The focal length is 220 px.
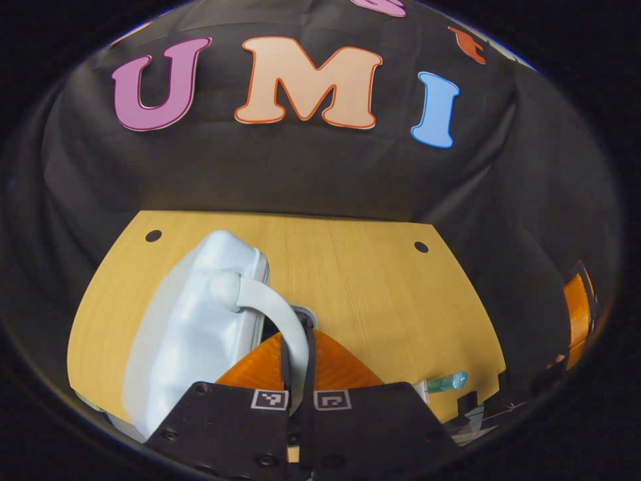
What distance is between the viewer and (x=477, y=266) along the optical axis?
689 mm

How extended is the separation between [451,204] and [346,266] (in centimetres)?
48.5

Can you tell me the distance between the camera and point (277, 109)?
1.299ft

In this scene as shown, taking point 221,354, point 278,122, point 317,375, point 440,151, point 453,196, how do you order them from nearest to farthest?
point 317,375
point 221,354
point 278,122
point 440,151
point 453,196

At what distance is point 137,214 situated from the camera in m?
0.536

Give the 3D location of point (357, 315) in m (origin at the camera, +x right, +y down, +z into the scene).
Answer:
(0.082, 0.182, 0.430)

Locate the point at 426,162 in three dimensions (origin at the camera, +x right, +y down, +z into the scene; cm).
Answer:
(32.4, -26.5, 55.1)

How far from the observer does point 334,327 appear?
40.2 cm

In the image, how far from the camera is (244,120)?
403mm

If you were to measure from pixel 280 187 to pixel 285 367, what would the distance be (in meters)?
0.546

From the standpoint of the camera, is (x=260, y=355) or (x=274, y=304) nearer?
(x=260, y=355)

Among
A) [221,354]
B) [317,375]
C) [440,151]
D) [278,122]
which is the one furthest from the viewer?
[440,151]

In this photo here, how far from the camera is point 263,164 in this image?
0.507m

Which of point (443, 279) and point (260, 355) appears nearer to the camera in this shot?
point (260, 355)

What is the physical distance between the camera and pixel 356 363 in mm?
93

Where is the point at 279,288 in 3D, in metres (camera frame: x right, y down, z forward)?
(-0.089, 0.121, 0.452)

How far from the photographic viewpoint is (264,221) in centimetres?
61.3

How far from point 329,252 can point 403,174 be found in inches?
13.47

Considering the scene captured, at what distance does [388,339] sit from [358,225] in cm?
40.5

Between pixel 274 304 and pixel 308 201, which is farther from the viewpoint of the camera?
pixel 308 201

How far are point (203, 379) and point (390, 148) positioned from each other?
0.638 m

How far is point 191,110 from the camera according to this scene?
0.343 m

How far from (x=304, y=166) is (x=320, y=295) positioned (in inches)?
14.49
